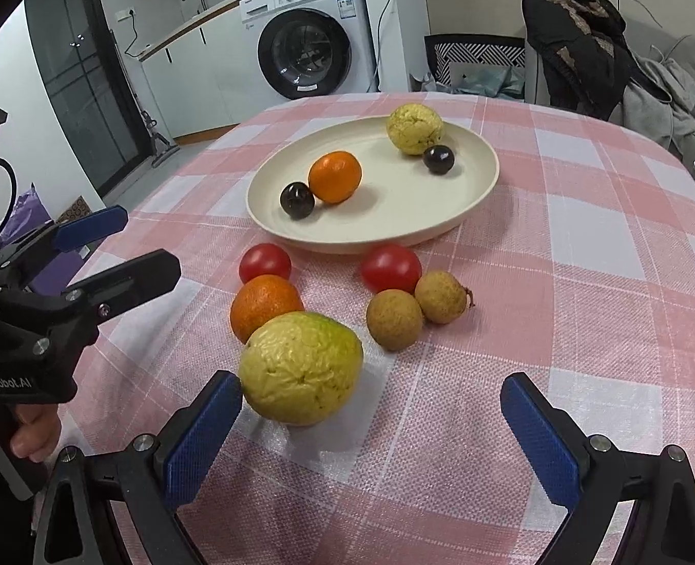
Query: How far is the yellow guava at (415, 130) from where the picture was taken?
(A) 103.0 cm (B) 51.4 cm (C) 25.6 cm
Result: C
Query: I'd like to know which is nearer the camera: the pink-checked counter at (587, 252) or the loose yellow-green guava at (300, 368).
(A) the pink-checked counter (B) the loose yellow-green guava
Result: B
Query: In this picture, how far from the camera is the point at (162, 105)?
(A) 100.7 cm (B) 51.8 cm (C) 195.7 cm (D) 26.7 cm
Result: C
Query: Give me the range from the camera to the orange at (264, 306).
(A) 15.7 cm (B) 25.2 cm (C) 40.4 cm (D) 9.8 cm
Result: A
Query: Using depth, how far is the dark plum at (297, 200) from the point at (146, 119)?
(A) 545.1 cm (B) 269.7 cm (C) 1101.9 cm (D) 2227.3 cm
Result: B
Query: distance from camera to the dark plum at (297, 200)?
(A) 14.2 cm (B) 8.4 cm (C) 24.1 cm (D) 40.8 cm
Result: C
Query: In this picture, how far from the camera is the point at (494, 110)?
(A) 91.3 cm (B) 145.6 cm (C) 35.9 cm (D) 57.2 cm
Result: C
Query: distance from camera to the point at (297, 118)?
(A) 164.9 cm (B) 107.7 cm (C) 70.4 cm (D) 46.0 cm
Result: D
